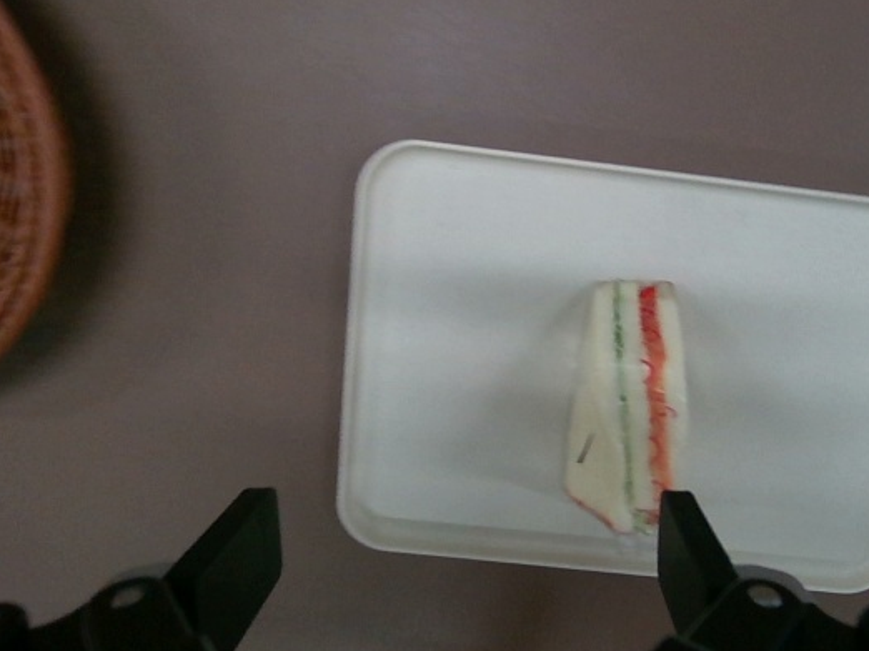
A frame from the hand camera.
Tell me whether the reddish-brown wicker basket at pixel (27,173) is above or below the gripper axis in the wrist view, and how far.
0.084 metres up
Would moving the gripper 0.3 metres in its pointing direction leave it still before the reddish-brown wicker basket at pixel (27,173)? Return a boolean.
false
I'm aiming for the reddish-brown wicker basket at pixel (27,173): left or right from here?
left
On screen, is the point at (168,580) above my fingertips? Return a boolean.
false
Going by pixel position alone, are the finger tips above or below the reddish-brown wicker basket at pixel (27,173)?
below
